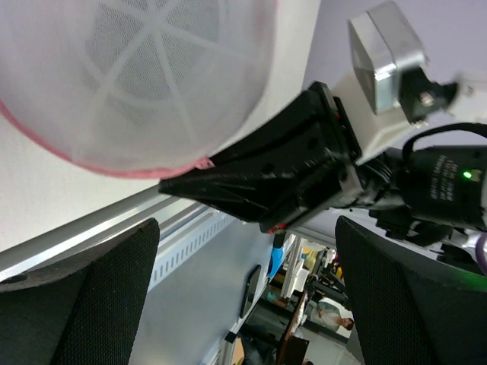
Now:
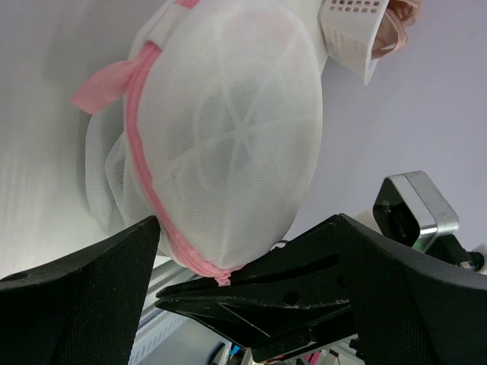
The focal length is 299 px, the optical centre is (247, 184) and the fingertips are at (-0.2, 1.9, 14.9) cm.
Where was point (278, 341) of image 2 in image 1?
[276, 212]
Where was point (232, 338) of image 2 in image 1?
[240, 215]
